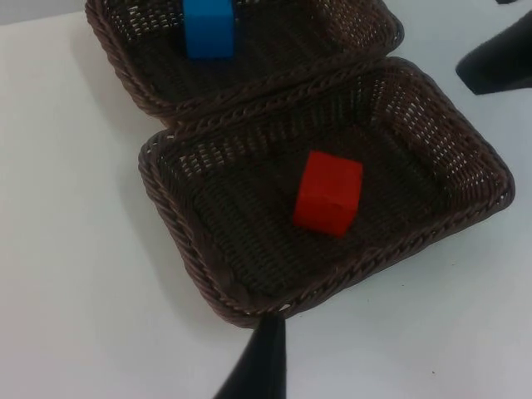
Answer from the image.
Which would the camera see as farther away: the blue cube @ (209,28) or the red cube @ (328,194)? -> the blue cube
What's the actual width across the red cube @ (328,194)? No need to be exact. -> 50 millimeters
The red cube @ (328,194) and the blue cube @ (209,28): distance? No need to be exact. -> 230 millimeters
